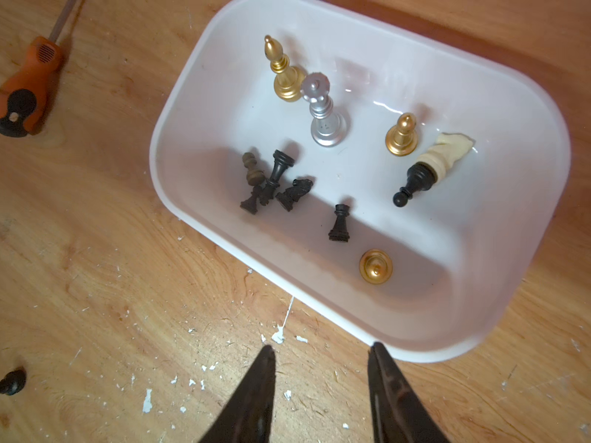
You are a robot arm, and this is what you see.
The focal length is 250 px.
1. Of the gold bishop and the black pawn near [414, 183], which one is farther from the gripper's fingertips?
gold bishop
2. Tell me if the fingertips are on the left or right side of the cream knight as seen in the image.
left
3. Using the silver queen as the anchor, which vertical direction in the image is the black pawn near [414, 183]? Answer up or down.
down
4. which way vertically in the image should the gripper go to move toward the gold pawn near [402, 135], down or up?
up
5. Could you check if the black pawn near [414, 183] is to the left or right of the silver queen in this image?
right
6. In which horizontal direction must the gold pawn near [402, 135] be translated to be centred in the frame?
left
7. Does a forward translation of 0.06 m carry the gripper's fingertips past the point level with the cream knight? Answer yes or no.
no
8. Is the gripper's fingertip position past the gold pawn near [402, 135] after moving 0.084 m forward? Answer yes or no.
no
